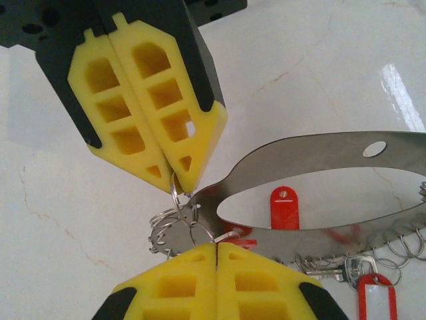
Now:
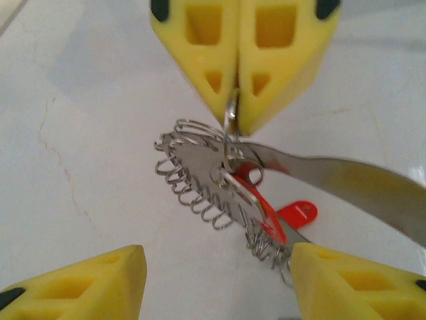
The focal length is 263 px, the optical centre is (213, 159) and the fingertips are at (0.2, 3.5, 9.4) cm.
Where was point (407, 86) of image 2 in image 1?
[330, 29]
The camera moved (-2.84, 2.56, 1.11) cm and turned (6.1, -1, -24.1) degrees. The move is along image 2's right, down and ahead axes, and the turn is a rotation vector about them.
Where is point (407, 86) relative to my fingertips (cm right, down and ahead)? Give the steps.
Same point in image 1: (330, 29)
Lens distortion: small
Corrected for the turn = (330, 29) rotated by (-6.1, 1, 24.1) degrees = (368, 118)
Shift in x = 368 - 407 = -39 px
Pixels from centre = 368 - 213 = 155 px
Depth = (focal length * move right - pixels from centre * move ahead) / shift = (263 * (-2.84) - 155 * 1.11) / (-39) = (-746.92 - 172.05) / (-39) = -918.97 / (-39) = 23.6 cm
Right of the camera ≈ 17.7 cm
Down from the camera ≈ -6.7 cm
Offset = (right, down, depth) - fingertips = (17.7, -6.7, 23.6) - (0.2, 3.5, 9.4) = (17.5, -10.2, 14.2) cm
Between the fingers? no
